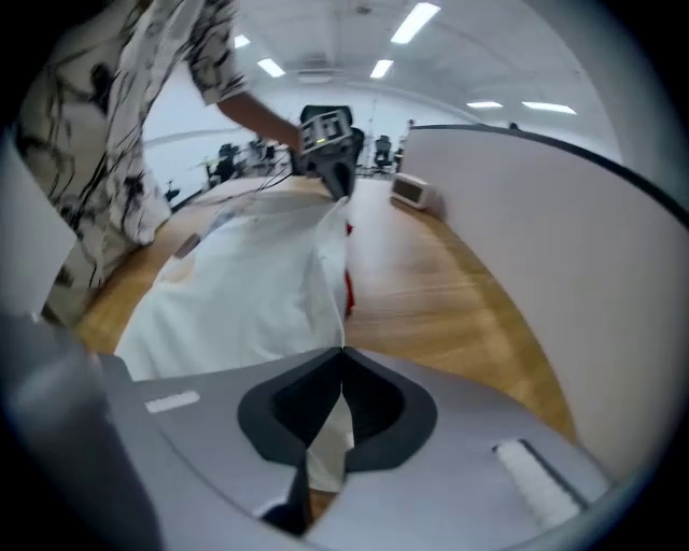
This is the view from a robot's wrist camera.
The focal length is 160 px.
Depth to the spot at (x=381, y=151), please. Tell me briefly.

Maybe 3756mm.

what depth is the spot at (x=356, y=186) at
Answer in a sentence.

I'd say 547mm.

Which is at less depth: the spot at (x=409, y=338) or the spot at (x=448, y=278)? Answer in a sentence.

The closer one is the spot at (x=409, y=338).

